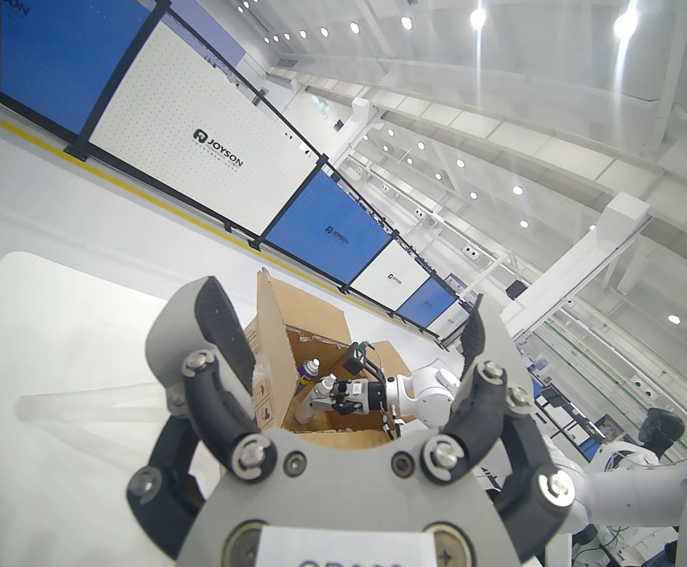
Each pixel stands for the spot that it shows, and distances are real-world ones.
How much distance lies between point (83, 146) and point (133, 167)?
326mm

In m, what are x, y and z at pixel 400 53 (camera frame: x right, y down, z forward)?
(1.740, -8.161, 8.681)

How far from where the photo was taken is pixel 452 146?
9721mm

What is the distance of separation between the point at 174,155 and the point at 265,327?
2253mm

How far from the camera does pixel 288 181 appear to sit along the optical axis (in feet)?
8.172

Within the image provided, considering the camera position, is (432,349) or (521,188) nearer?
(432,349)

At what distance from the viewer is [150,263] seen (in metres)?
1.510

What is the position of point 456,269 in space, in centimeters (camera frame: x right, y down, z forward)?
(384.6, -52.6, 927.5)

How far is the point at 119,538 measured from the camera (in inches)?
10.35

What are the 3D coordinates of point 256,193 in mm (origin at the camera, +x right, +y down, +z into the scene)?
(-896, -868, 2419)

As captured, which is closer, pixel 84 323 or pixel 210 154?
pixel 84 323

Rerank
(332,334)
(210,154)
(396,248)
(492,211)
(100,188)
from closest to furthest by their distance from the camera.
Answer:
(332,334), (100,188), (210,154), (396,248), (492,211)

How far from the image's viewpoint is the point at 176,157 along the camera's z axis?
1978mm

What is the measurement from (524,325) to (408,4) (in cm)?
1004.3

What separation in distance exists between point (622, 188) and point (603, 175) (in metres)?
0.605

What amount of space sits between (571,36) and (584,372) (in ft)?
34.399

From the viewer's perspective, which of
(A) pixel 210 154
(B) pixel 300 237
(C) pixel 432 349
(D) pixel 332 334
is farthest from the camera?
(C) pixel 432 349

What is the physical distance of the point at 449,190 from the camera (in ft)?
33.635

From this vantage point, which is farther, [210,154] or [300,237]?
[300,237]

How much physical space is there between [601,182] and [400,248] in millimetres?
7020

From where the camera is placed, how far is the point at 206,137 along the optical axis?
6.502 feet

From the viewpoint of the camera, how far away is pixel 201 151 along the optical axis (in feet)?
6.634

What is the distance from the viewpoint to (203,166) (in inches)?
82.51
